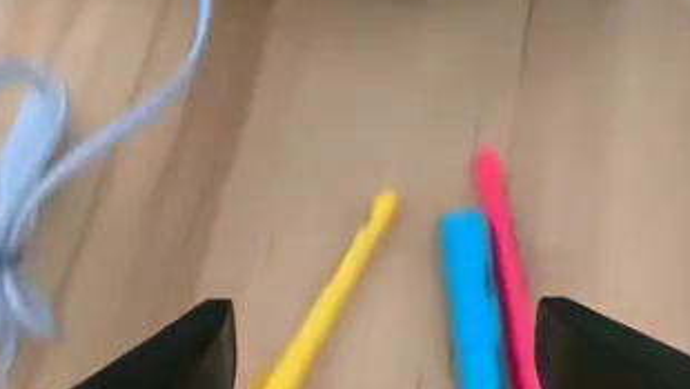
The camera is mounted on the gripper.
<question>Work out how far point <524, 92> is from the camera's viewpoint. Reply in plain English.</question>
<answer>Point <524, 92> lies at roughly 31.8 centimetres from the camera.</answer>
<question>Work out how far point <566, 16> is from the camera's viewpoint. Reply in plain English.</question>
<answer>Point <566, 16> lies at roughly 33.3 centimetres from the camera.</answer>
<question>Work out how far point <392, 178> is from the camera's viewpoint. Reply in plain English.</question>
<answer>Point <392, 178> lies at roughly 30.0 centimetres from the camera.</answer>
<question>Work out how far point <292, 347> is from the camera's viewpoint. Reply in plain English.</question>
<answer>Point <292, 347> lies at roughly 26.4 centimetres from the camera.</answer>
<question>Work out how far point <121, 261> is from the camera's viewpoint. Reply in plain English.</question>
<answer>Point <121, 261> lies at roughly 28.1 centimetres from the camera.</answer>
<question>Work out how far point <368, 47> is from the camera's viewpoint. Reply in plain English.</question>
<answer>Point <368, 47> lies at roughly 32.3 centimetres from the camera.</answer>
